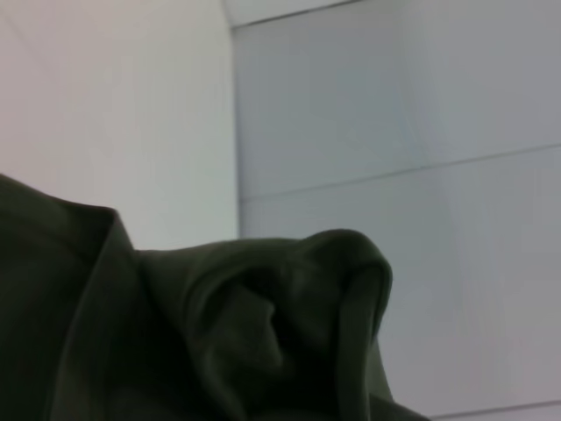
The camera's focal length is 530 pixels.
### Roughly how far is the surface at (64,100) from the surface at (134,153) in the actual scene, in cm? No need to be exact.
12 centimetres

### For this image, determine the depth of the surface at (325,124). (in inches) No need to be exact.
38 inches

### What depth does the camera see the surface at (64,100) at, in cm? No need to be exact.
38 centimetres

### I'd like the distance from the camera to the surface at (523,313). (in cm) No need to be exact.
76 centimetres

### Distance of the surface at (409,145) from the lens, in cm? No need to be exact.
91 centimetres

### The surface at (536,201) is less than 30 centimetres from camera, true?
no

